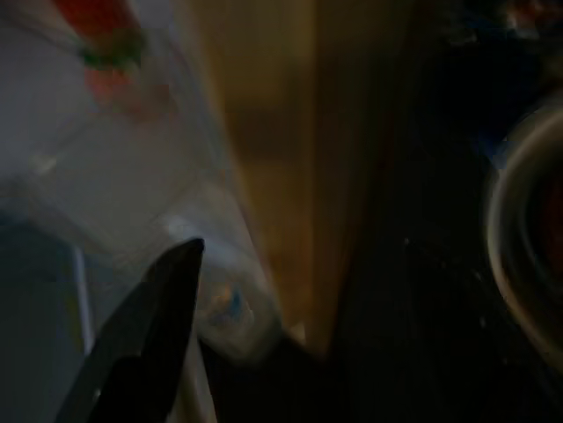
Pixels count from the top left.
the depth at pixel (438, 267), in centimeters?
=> 9.3cm
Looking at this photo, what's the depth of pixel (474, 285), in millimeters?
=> 85mm
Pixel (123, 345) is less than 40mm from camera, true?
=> no
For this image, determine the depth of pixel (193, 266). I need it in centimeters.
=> 10.3cm
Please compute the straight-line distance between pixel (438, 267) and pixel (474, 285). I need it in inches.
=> 0.4in
